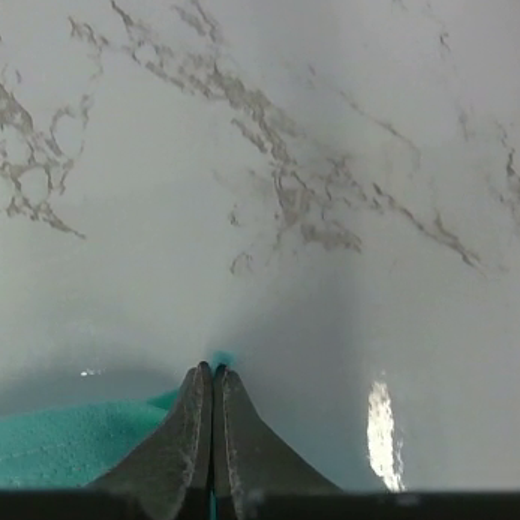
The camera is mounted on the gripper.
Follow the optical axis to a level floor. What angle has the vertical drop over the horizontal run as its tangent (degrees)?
86

